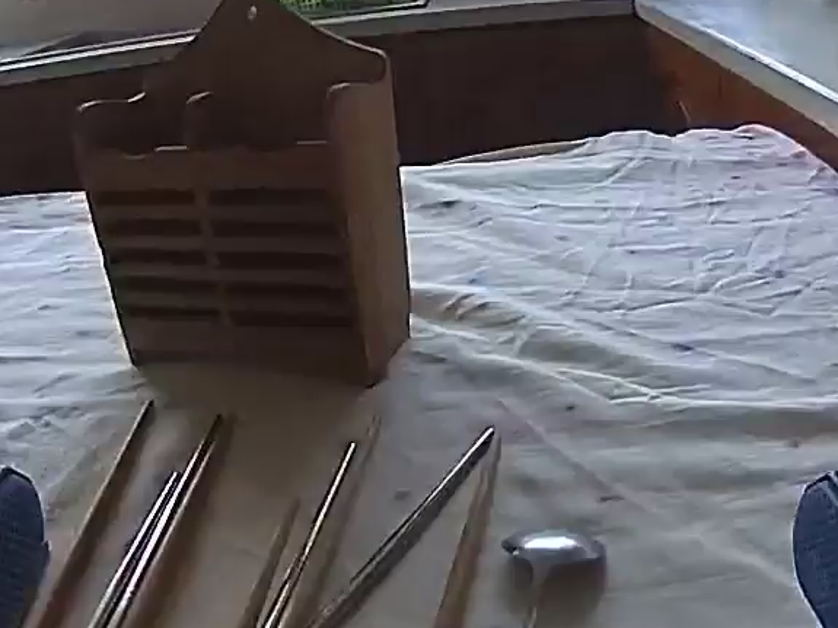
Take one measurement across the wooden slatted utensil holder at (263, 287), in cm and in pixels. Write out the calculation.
Physical size ≈ 15.6 cm
Edges: (89, 202), (399, 175)
Apparent size = √((399 - 89)² + (202 - 175)²) = 311 px
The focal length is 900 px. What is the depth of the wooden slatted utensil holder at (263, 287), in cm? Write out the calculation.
Depth = focal length · physical size / apparent size = 900 · 15.6 / 311 = 45.1 cm
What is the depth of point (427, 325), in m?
0.484
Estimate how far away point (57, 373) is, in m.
0.471
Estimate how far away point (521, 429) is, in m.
0.397
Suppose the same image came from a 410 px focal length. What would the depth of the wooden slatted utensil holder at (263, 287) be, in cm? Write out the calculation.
Depth = focal length · physical size / apparent size = 410 · 15.6 / 311 = 20.6 cm
